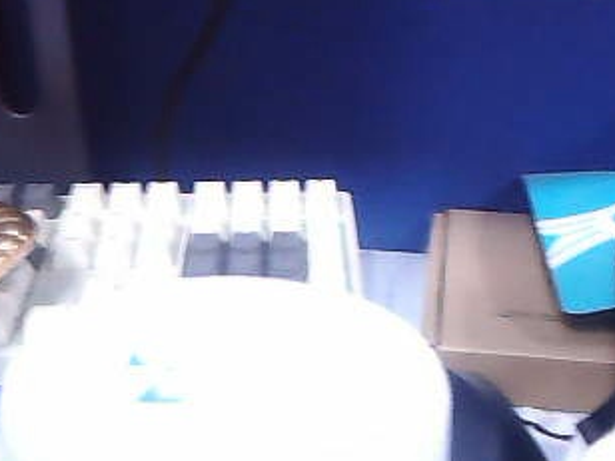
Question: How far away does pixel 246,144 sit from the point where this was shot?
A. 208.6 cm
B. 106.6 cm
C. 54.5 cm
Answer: C. 54.5 cm

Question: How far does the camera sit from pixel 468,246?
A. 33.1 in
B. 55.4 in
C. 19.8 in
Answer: C. 19.8 in

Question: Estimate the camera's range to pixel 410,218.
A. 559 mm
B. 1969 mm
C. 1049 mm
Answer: A. 559 mm

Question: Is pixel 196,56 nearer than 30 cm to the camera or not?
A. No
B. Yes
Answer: A. No

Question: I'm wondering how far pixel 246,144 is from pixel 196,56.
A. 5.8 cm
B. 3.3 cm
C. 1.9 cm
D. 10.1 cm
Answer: A. 5.8 cm

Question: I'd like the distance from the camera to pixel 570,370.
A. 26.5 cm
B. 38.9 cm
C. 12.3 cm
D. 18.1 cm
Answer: B. 38.9 cm

